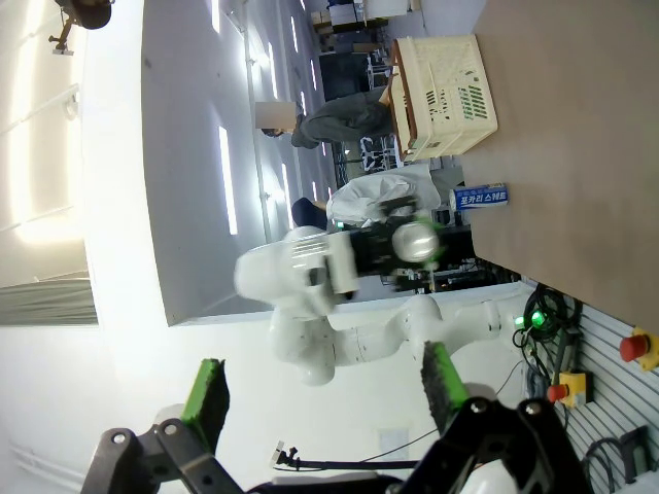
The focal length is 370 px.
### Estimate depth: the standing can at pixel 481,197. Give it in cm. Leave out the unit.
80

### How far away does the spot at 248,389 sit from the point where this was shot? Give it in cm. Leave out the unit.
203

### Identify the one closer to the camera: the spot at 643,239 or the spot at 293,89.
spot at 643,239

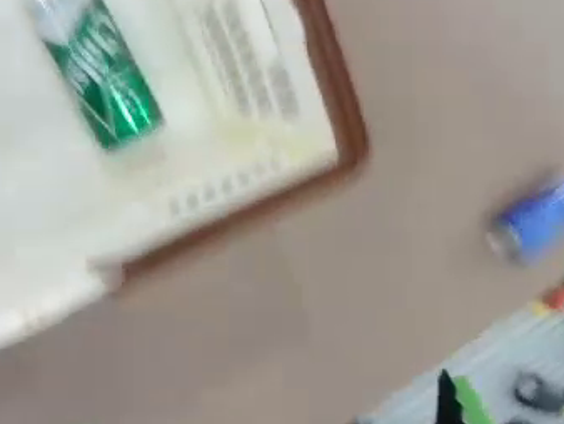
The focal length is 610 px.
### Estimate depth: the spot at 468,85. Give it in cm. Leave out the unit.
59

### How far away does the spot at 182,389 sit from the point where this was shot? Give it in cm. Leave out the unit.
52

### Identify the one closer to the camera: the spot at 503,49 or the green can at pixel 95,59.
green can at pixel 95,59

